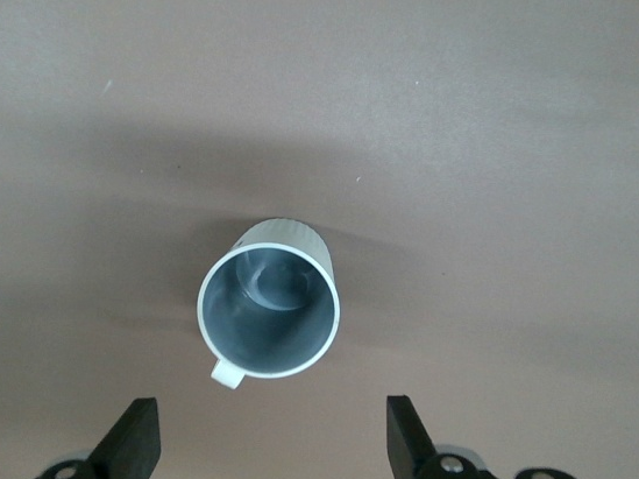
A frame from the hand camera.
Along the viewing direction, how far away is the surface at (x=267, y=223)?
roughly 0.328 m
At what distance from the camera does the surface at (x=594, y=180) appear?
roughly 0.331 m
How far do you reckon the surface at (x=142, y=290) is from the surface at (x=594, y=180)?
roughly 0.353 m
Is the surface at (x=277, y=11) less than 0.1 m out from the lens? Reply YES or NO.
NO
